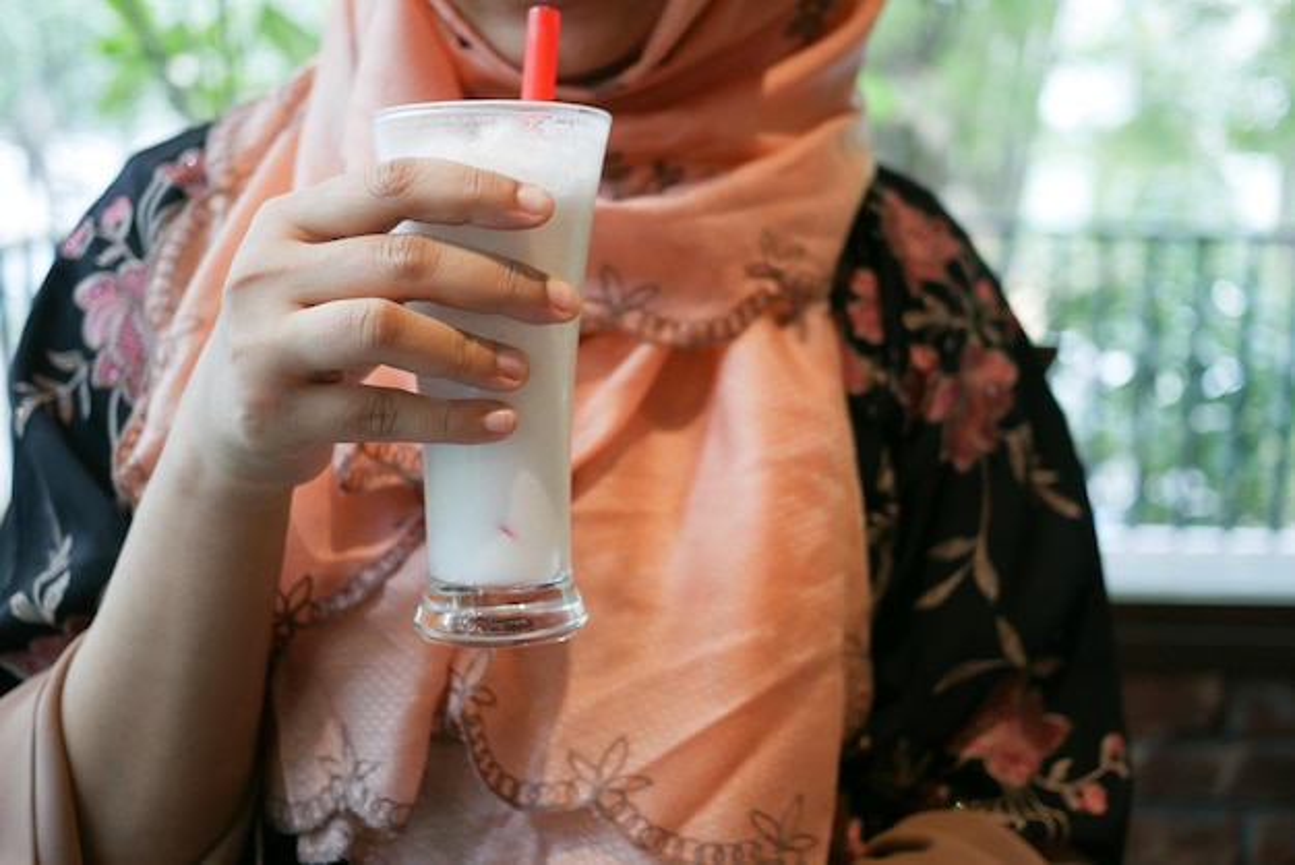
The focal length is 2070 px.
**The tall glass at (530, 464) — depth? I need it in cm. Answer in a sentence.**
Measured from the camera, the tall glass at (530, 464) is 66.4 cm away.

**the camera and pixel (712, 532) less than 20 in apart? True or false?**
false

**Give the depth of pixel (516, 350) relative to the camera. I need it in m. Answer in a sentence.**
The estimated depth of pixel (516, 350) from the camera is 0.635 m.

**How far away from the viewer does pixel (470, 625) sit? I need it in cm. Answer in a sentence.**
The depth of pixel (470, 625) is 65.4 cm.

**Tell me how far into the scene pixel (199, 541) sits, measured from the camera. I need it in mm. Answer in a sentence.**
From the lens, pixel (199, 541) is about 697 mm away.

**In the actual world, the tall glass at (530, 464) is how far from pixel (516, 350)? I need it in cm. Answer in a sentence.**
The actual distance between the tall glass at (530, 464) and pixel (516, 350) is close to 4.6 cm.

